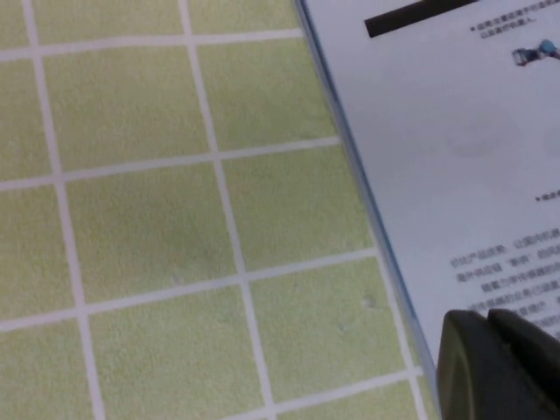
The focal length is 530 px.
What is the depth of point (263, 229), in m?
0.20
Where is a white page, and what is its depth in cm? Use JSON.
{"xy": [453, 124], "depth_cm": 22.6}
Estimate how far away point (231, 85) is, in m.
0.21
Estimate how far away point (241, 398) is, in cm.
18.2
